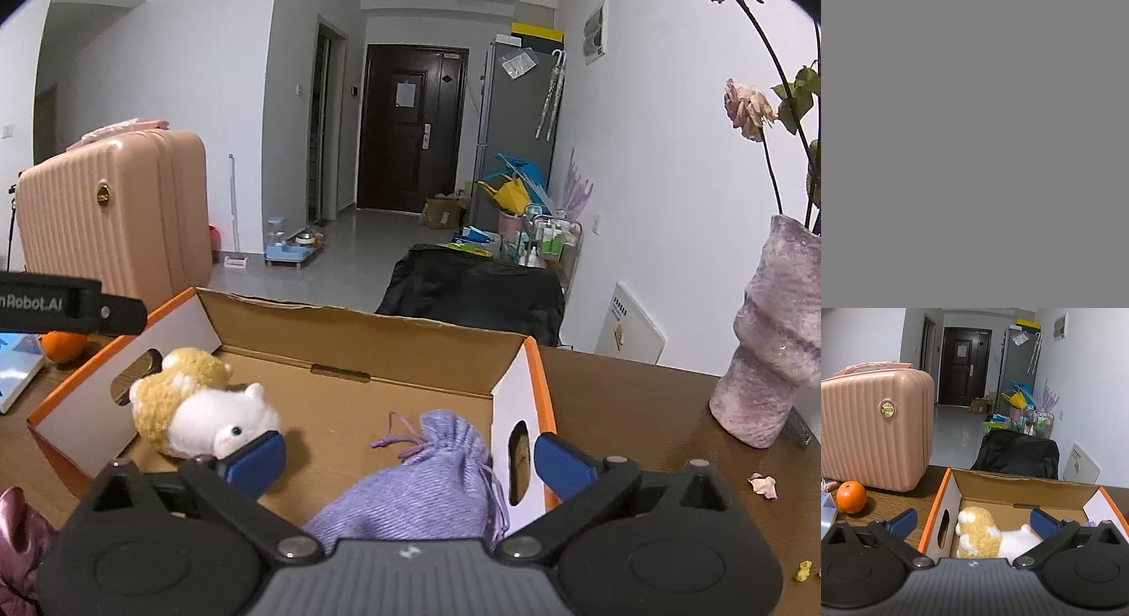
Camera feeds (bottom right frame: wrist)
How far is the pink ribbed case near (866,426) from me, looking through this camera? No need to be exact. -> The pink ribbed case near (866,426) sits 25 cm from the camera.
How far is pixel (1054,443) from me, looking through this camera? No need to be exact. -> Pixel (1054,443) sits 101 cm from the camera.
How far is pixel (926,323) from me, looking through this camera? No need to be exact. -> Pixel (926,323) sits 253 cm from the camera.
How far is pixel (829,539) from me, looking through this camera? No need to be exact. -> Pixel (829,539) sits 6 cm from the camera.
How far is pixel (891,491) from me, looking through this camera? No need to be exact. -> Pixel (891,491) sits 34 cm from the camera.
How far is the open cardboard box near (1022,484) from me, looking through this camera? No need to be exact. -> The open cardboard box near (1022,484) sits 32 cm from the camera.
